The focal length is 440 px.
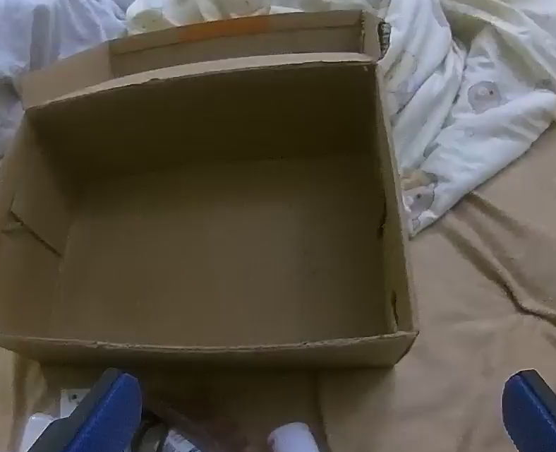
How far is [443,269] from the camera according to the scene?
12.53 inches

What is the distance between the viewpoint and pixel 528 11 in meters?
0.434

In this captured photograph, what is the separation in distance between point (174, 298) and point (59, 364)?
0.109m

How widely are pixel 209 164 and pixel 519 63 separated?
0.358 meters

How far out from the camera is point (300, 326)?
0.293 metres

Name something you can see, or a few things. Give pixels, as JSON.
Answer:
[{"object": "open cardboard box", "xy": [187, 347]}]

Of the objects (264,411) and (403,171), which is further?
(403,171)

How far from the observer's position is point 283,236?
0.333m

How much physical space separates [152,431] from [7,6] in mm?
578

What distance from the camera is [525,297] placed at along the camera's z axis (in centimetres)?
28.3

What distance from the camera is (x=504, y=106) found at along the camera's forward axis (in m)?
0.393

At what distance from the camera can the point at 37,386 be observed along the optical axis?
287 mm

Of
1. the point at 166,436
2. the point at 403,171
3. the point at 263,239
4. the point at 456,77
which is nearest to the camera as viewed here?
the point at 166,436

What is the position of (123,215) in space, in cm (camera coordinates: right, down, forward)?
(-13.7, -1.0, 36.8)

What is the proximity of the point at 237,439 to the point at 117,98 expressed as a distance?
9.80 inches

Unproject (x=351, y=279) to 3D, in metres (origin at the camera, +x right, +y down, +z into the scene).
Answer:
(0.052, 0.038, 0.306)

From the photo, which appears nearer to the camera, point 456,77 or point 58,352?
point 58,352

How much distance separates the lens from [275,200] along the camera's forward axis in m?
0.350
